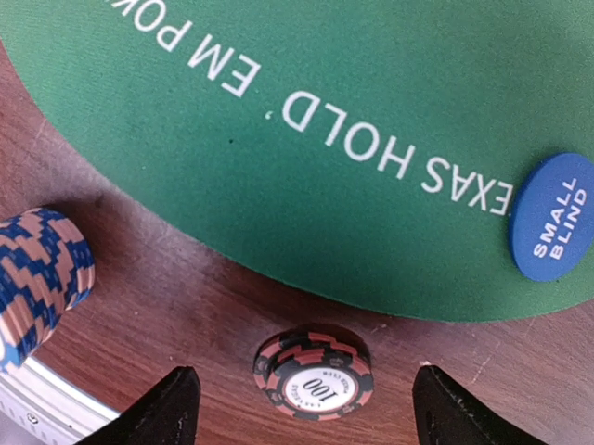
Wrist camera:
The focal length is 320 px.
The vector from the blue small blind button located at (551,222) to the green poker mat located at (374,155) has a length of 6.9 centimetres.
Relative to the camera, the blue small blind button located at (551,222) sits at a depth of 8.5 centimetres.
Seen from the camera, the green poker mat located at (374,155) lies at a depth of 8.4 centimetres.
